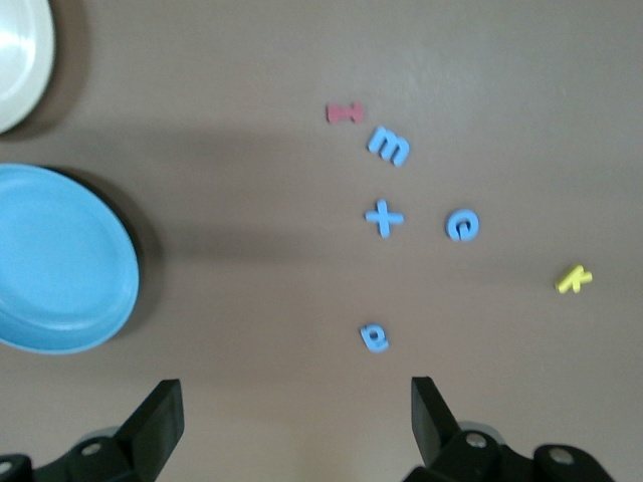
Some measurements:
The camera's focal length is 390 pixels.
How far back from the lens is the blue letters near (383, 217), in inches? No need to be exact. 15 in
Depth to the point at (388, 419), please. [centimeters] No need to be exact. 48 cm
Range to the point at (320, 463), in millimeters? 496 mm
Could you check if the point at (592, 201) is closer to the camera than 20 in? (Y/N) Y
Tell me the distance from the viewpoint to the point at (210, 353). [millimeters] 442 mm
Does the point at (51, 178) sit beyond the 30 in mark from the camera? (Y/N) N
